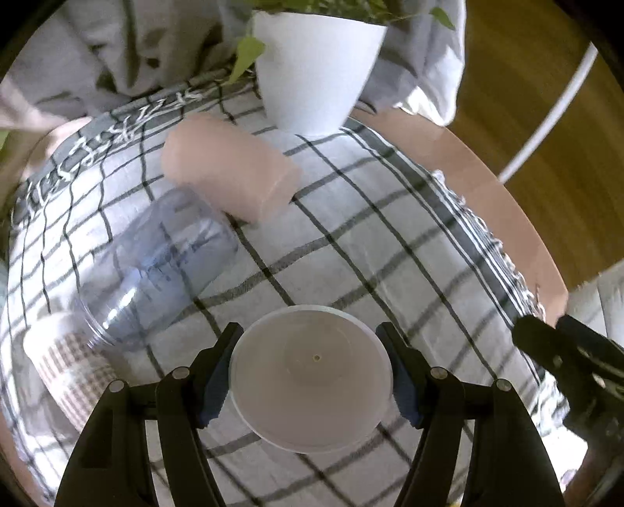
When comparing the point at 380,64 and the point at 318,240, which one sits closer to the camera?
the point at 318,240

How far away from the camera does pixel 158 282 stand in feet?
0.382

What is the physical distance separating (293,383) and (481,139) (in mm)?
452

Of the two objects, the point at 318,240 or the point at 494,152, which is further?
the point at 494,152

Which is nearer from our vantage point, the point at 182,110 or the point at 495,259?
the point at 495,259

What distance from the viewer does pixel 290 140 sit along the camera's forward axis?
24.8 cm

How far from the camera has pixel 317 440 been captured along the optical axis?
0.072 m

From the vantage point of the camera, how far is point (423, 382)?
6.7 centimetres

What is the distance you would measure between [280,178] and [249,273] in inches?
2.94

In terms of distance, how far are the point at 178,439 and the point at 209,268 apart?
0.116 metres

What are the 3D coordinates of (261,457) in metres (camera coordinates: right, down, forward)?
(-0.033, 0.135, 0.125)

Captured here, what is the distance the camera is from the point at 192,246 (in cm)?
12.7

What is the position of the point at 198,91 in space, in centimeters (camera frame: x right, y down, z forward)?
(-16.4, -25.7, 25.9)

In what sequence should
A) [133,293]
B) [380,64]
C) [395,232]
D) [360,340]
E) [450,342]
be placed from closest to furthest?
[360,340], [133,293], [450,342], [395,232], [380,64]

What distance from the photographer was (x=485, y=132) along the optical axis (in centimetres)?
27.8

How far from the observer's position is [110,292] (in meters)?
0.102

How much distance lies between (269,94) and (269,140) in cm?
5.6

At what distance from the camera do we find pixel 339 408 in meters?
0.077

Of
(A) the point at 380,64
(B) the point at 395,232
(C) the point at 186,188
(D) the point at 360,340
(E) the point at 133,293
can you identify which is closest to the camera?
(D) the point at 360,340

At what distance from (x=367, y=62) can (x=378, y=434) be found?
0.333m

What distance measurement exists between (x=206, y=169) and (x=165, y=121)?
0.207 meters

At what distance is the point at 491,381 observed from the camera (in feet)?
0.528

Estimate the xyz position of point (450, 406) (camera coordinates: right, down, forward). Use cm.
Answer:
(4.3, 4.3, 5.4)
